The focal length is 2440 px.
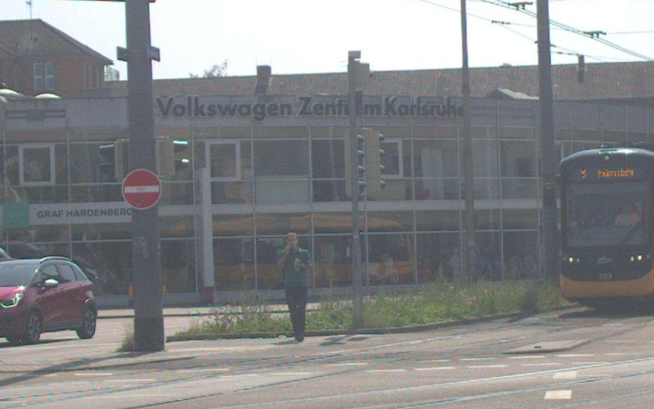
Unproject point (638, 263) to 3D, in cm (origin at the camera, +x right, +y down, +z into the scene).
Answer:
(639, 121, 4995)

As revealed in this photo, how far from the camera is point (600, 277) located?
164ft

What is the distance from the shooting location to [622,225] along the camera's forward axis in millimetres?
50476

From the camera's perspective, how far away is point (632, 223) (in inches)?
1980

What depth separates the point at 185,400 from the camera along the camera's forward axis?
24.9m

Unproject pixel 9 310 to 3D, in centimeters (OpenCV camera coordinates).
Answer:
(-560, 185, 4320)

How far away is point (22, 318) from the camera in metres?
43.1

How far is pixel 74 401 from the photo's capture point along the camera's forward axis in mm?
25006

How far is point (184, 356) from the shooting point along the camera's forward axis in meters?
33.8

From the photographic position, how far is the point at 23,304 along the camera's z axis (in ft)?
142

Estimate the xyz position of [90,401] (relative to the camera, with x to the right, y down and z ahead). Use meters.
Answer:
(-2.42, 2.00, 24.99)

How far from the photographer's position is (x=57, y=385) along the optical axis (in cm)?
2782
